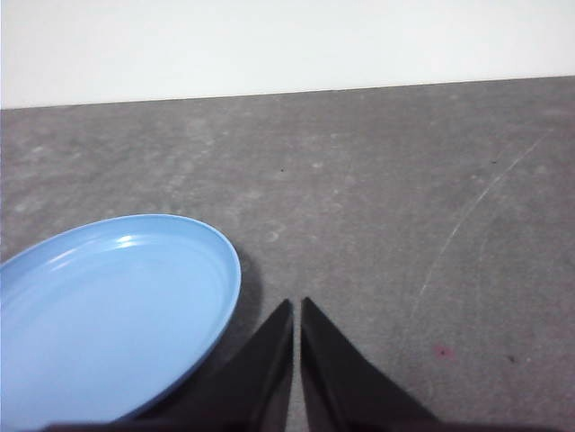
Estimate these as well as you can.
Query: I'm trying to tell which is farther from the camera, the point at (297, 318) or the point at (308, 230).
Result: the point at (308, 230)
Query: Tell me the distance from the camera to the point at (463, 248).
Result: approx. 321 mm
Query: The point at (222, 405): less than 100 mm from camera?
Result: yep
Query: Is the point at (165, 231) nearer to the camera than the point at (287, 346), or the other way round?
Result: the point at (287, 346)
